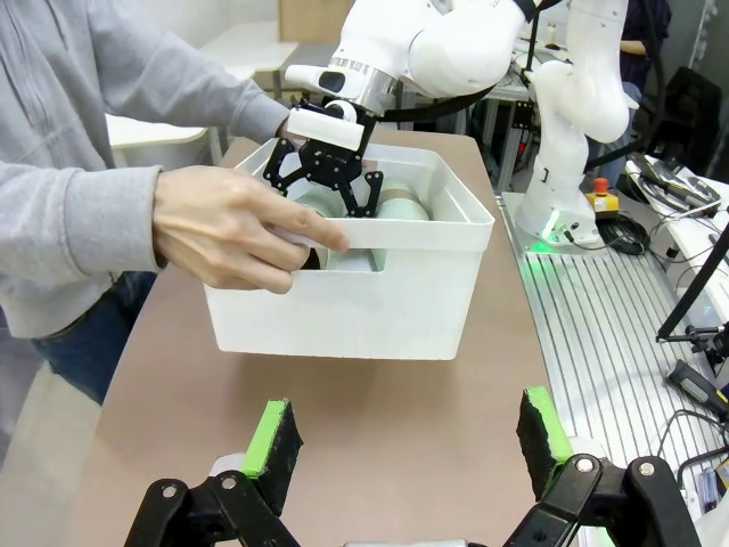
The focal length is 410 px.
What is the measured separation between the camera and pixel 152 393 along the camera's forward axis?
483 mm

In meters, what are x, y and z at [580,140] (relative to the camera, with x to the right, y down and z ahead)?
(0.449, -0.294, 0.751)

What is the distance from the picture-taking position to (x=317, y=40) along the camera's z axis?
1.917m

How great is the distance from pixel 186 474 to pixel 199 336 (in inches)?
7.94

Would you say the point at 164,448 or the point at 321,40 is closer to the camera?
the point at 164,448

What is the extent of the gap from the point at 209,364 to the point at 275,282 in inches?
11.70

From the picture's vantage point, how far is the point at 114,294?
2.083ft

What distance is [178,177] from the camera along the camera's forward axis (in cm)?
26.8

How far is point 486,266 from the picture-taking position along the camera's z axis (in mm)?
665

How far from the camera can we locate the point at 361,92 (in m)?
0.427

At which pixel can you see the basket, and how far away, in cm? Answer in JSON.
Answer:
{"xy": [399, 291], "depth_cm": 37.4}

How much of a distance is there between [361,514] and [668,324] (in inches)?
23.12

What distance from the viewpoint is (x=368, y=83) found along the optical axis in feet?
1.398

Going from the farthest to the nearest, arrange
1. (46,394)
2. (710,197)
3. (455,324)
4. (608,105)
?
(46,394) > (710,197) > (608,105) > (455,324)

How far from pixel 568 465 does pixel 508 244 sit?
0.662 meters

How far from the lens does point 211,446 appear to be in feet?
1.446

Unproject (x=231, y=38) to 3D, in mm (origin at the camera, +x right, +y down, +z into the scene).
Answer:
(-838, -1530, 2201)

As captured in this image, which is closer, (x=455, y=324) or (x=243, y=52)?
(x=455, y=324)
